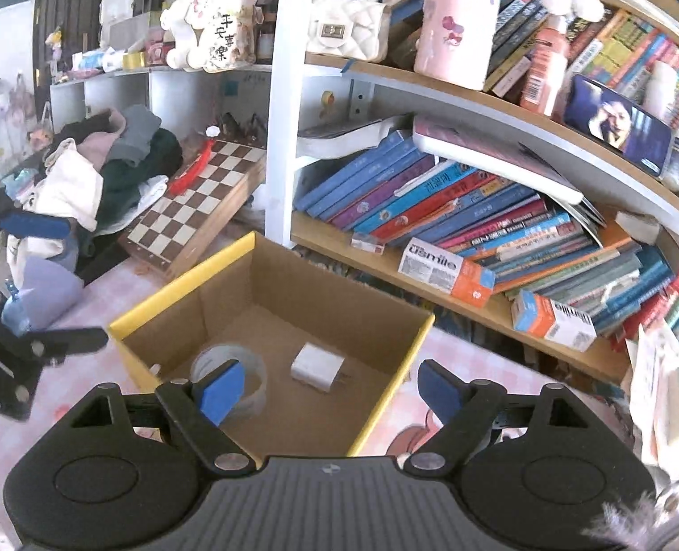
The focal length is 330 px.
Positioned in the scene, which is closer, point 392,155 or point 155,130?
point 392,155

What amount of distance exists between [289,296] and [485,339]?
0.356 meters

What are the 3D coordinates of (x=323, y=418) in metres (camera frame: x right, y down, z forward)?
(-0.017, 0.158, 0.344)

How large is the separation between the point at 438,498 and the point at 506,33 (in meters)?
0.489

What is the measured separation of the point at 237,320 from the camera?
17.19 inches

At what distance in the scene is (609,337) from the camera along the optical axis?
0.442 metres

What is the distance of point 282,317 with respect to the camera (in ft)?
1.482

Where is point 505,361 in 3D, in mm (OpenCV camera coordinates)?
(250, 127, 445)

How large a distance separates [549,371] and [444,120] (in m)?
0.515

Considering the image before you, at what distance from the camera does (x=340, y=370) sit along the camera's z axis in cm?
39.8

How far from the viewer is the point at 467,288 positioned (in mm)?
466

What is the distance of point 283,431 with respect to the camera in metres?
0.325

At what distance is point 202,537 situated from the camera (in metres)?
0.032

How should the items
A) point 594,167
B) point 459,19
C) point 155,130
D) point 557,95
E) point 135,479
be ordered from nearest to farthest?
1. point 135,479
2. point 459,19
3. point 557,95
4. point 594,167
5. point 155,130

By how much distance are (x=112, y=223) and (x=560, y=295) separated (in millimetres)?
753

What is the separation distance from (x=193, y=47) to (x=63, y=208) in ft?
1.015

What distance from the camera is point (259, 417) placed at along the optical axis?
0.333 m

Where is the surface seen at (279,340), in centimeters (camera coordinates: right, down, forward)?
(-7.8, 8.4, 42.1)

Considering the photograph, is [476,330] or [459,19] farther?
[476,330]

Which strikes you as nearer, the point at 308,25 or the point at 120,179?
the point at 308,25

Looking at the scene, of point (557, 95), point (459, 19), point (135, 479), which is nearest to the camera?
point (135, 479)

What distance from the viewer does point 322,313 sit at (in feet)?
1.320

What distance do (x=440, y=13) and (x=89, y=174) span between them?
0.562 meters
